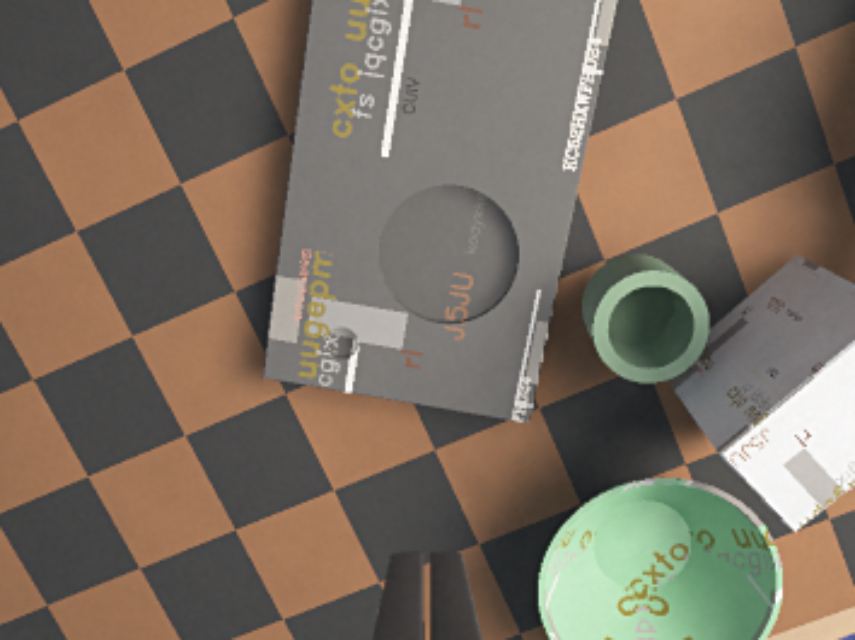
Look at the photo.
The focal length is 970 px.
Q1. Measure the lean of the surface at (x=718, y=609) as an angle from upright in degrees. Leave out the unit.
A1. 33

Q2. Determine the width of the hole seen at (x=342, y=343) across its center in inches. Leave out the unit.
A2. 0.4

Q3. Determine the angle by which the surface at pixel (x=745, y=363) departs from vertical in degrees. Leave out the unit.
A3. 0

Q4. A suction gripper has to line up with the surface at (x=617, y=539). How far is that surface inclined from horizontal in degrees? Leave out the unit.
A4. 0

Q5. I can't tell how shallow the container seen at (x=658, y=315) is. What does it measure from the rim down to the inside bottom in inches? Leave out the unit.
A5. 1.2

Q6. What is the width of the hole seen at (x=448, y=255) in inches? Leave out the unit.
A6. 1.9

